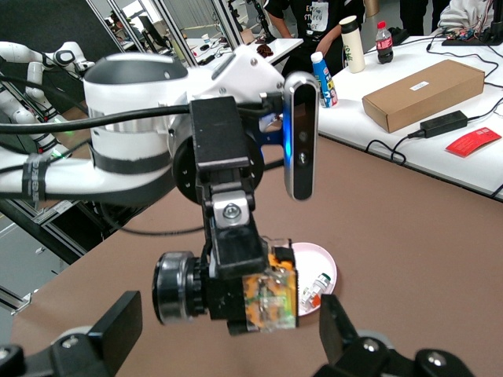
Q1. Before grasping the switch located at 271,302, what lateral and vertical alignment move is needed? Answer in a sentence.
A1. The in-plane displacement between the gripper axis and the switch located at 271,302 amounts to 2.2cm right and 1.3cm down.

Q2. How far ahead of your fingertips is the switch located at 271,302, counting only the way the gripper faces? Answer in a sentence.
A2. The remaining forward travel before the fingers are even with the switch located at 271,302 is 2.3cm.

